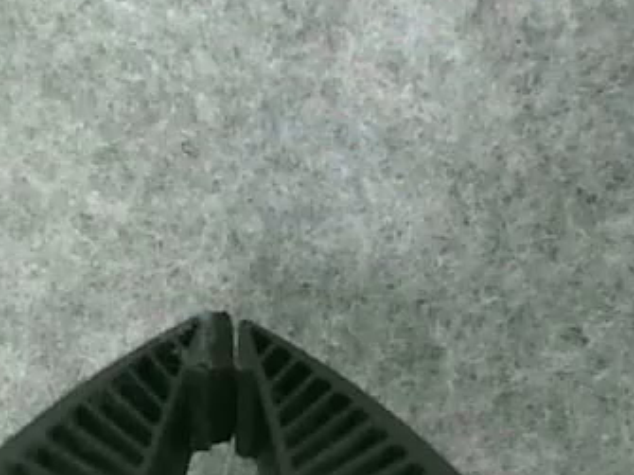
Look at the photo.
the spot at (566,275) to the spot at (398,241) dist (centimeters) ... 2.8
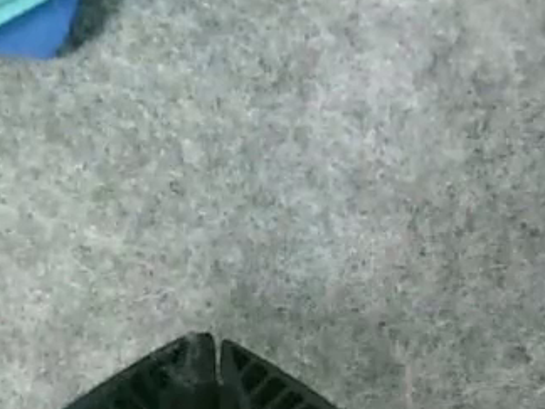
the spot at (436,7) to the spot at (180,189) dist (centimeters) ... 5.9
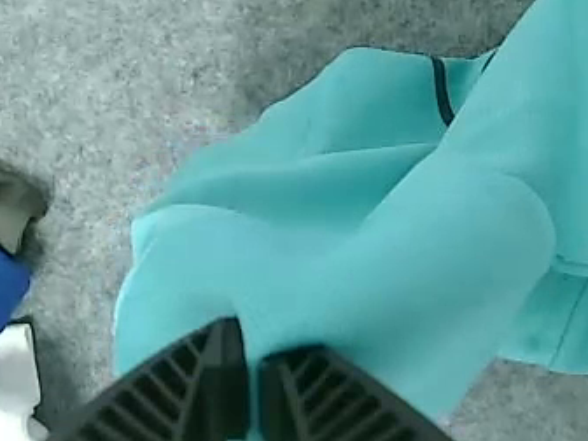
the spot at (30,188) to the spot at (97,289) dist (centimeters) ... 4.6
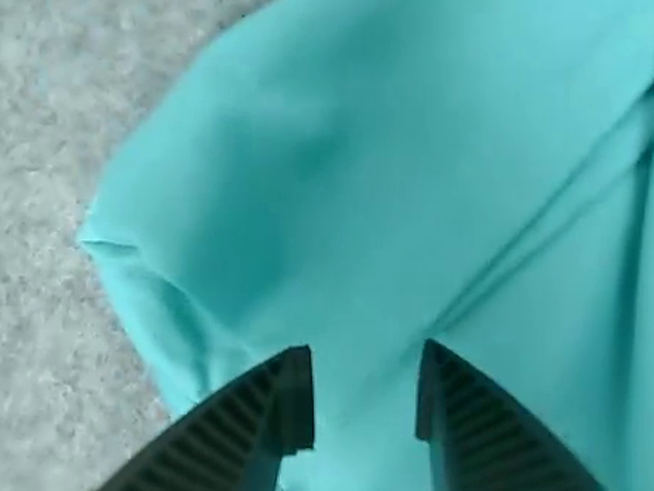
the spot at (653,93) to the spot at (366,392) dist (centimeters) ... 8.8
